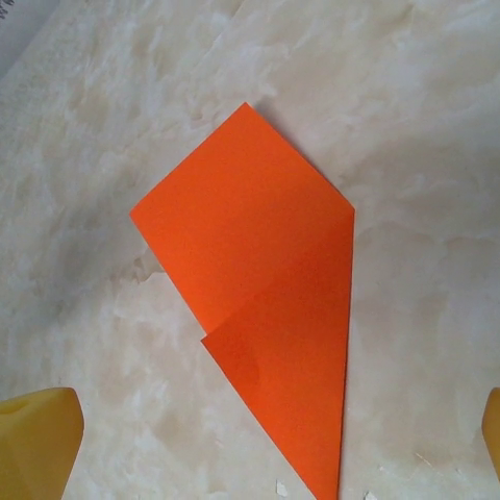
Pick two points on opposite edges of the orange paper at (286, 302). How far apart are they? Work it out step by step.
Actual size ≈ 8.4 cm
Endpoints: (213, 356), (351, 256)
Apparent size = sqrt((351 - 213)^2 + (356 - 256)^2) = 170 px
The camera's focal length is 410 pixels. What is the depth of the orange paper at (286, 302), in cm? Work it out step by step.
Distance = focal length * actual size / apparent size = 410 * 8.4 / 170 = 20.3 cm
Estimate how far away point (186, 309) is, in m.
0.260
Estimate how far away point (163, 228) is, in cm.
23.6
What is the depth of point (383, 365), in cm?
17.0
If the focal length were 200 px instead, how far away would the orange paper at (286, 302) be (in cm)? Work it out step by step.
Distance = focal length * actual size / apparent size = 200 * 8.4 / 170 = 9.9 cm
